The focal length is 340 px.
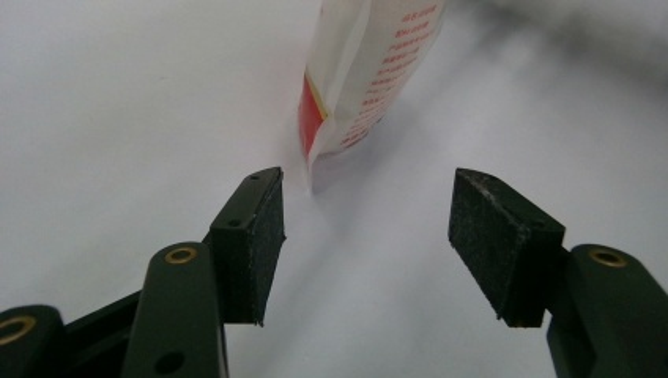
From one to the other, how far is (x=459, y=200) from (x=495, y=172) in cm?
14.8

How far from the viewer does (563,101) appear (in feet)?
0.888

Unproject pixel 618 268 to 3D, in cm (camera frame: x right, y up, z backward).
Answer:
(5.4, -1.5, -6.5)

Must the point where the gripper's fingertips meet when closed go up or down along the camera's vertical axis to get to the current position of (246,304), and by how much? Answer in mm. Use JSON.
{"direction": "down", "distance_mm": 24}

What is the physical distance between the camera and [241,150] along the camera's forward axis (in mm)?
195

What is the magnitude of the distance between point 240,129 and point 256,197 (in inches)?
4.88

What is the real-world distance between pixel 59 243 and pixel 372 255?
0.499 ft

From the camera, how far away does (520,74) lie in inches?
10.75

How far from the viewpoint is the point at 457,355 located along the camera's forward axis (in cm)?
17.6

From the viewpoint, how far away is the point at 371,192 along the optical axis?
0.666 ft

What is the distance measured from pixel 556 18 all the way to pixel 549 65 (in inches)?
2.66

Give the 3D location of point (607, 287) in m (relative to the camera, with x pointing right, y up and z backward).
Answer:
(0.048, -0.017, -0.060)

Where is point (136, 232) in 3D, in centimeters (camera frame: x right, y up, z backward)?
(-9.7, -2.1, -16.6)

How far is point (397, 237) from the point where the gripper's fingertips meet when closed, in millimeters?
92

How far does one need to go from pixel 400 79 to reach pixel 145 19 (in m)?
0.179

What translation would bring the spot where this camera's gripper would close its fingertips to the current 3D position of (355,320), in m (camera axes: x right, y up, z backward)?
(0.001, -0.064, -0.060)

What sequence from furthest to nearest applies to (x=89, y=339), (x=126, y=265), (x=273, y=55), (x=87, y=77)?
1. (x=273, y=55)
2. (x=87, y=77)
3. (x=126, y=265)
4. (x=89, y=339)

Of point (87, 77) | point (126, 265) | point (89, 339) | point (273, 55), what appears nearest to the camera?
point (89, 339)

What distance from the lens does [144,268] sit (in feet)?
0.527

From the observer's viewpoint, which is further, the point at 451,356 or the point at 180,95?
the point at 180,95

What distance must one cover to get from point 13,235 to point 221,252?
0.482 ft

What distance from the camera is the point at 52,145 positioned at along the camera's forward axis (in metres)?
0.174

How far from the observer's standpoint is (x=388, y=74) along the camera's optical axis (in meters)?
0.128

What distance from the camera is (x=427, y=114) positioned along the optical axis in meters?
0.237

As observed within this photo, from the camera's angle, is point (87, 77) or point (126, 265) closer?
point (126, 265)

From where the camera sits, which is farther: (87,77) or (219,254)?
(87,77)

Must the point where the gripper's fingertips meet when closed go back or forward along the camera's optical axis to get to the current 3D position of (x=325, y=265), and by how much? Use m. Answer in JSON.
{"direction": "forward", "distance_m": 0.068}
